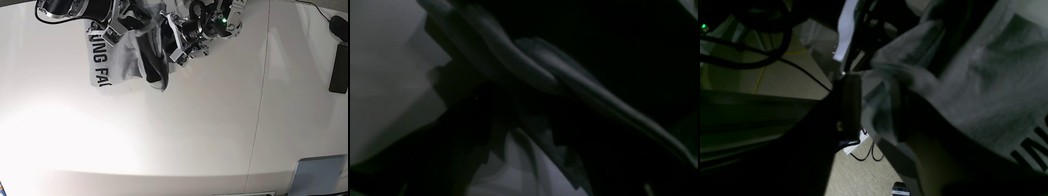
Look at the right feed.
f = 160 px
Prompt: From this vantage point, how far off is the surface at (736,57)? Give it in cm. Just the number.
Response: 144.9

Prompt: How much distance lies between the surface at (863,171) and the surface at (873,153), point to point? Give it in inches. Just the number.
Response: 5.3

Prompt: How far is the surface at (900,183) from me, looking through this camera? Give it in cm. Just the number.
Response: 93.7

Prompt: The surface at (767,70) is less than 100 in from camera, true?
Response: Yes

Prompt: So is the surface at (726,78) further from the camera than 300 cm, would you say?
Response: No

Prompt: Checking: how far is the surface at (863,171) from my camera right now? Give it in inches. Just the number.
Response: 39.8

